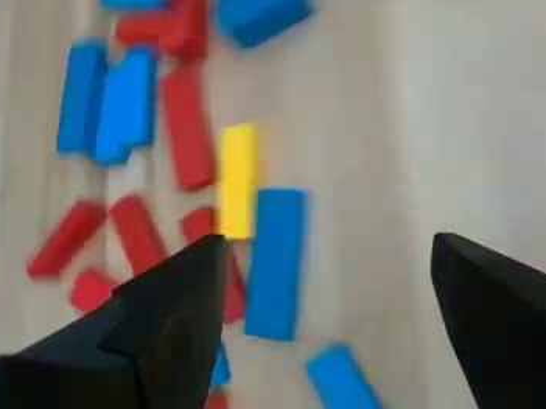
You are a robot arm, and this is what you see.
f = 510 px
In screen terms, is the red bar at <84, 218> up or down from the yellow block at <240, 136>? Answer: down
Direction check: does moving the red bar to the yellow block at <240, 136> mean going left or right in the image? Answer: right
